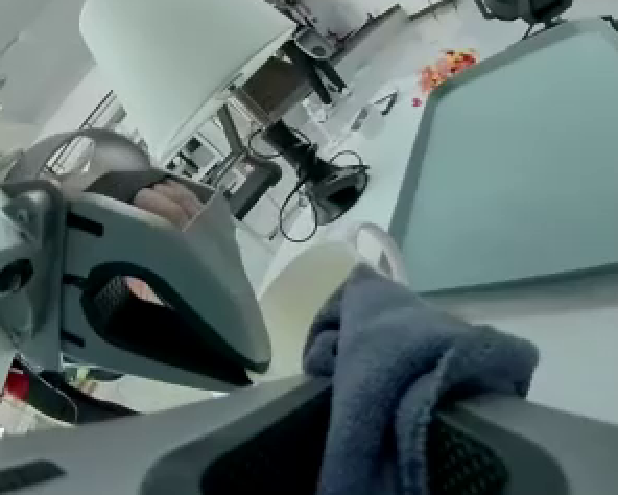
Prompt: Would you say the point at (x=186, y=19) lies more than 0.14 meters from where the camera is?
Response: yep

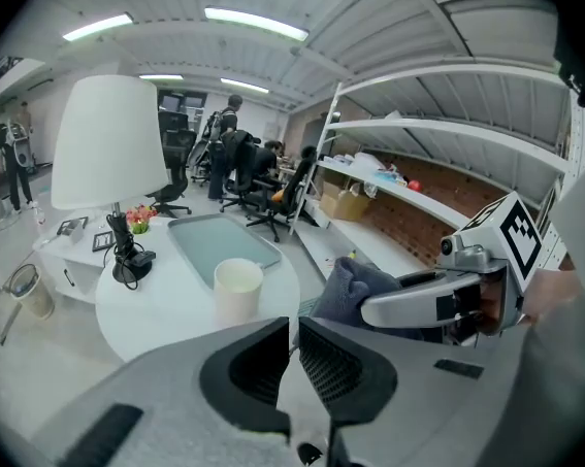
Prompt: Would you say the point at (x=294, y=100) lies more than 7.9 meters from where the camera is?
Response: nope

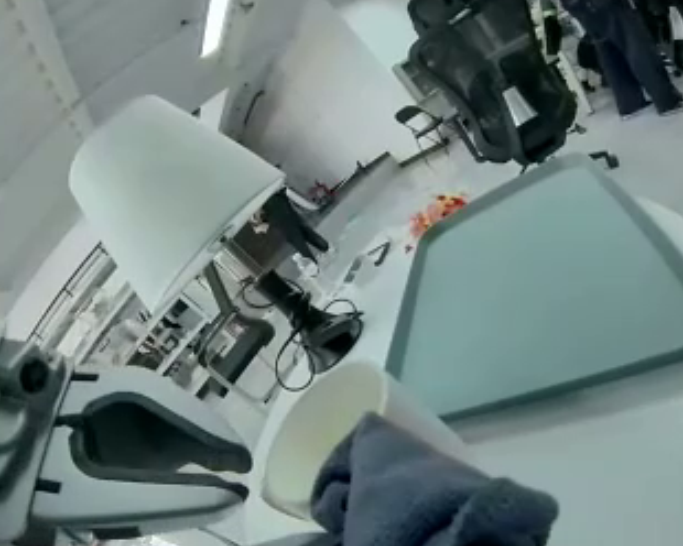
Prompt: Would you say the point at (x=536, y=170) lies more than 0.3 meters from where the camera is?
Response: yep

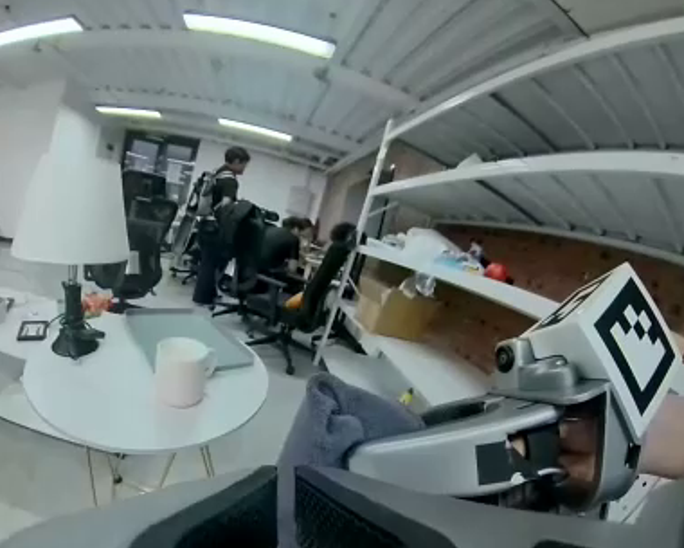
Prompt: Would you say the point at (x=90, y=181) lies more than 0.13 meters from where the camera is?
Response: yep

